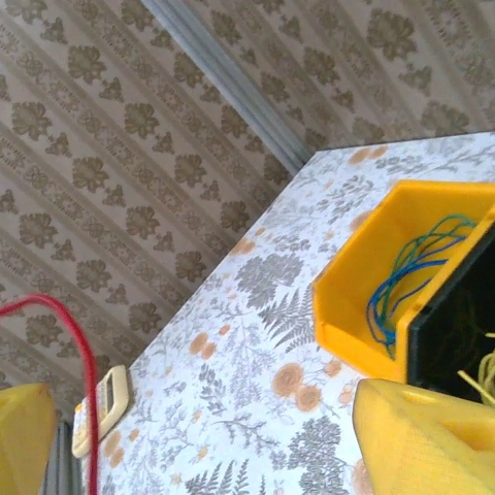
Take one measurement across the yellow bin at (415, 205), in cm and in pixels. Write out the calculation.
Physical size ≈ 18.2 cm
Edge pixels: (343, 360), (448, 182)
Apparent size = √((448 − 343)² + (360 − 182)²) = 207 px
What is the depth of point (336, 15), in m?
0.51
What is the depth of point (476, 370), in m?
0.29
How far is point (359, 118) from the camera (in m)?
0.64
